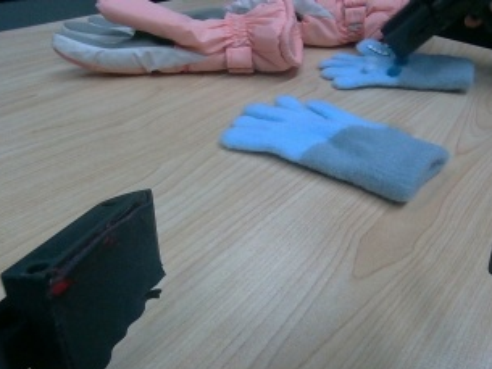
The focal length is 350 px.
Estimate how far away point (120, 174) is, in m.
0.200
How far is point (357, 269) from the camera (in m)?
0.155
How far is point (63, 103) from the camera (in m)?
0.263
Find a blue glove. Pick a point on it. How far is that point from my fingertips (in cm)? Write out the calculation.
Where the fingertips would meet: at (321, 216), depth ≈ 11.4 cm
Blue glove: at (441, 73), depth ≈ 29.9 cm
Forward = object depth - fingertip depth = 29.9 - 11.4 = 18.5 cm
Right of the fingertips ≈ 11.8 cm
Down from the fingertips ≈ -11.1 cm
Straight-line distance = sqrt(forward^2 + right^2 + down^2) = sqrt(18.5^2 + 11.8^2 + (-11.1)^2) = 24.6 cm
